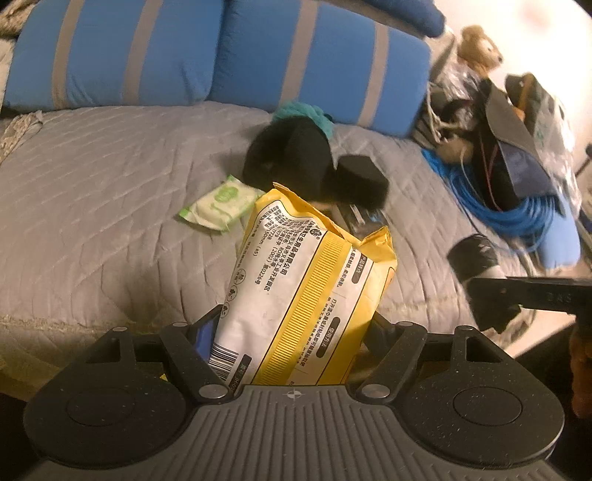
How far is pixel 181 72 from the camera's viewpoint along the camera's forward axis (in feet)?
1.639

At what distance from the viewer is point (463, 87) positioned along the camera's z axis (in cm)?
63.9

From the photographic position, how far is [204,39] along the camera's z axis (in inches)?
19.18

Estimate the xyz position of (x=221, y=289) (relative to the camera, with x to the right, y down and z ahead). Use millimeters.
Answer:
(-76, 45, 281)

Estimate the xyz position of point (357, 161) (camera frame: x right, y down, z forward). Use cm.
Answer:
(10.2, -13.6, 41.2)

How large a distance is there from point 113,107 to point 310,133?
0.510 metres

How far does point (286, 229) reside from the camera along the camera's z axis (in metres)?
0.126

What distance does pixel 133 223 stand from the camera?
0.299 m

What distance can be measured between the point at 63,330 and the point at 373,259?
30.0cm

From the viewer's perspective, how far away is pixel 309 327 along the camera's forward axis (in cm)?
11.3

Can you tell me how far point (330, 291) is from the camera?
0.118 metres

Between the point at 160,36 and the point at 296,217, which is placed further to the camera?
the point at 160,36

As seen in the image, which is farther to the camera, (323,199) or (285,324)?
(323,199)

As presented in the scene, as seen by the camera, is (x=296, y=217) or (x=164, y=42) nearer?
(x=296, y=217)

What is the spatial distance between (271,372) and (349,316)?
4.2 centimetres

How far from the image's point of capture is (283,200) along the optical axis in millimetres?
142

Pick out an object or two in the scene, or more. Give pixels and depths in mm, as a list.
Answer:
- small green wipes pack [218,204]: 326 mm
- tall yellow-and-white wipes packet [307,281]: 117 mm
- tan stuffed bear [478,47]: 667 mm

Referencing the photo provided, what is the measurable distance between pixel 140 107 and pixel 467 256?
2.313 ft
